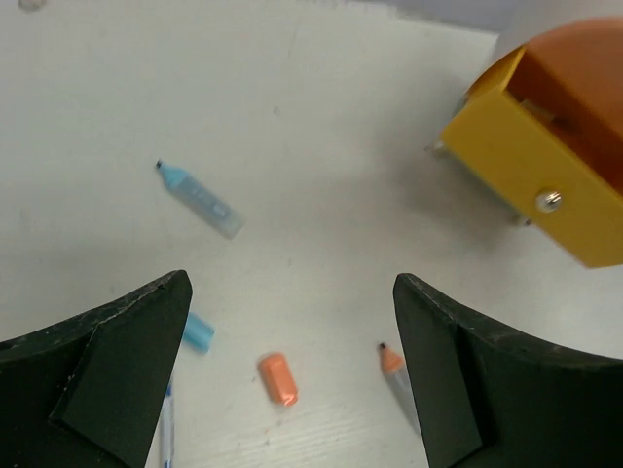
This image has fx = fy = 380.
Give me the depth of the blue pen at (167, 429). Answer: 314 millimetres
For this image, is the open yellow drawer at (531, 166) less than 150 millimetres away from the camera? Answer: no
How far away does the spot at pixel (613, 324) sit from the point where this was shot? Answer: 533 millimetres
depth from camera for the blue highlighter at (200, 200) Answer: 370 millimetres
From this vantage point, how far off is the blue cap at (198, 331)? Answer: 328 millimetres
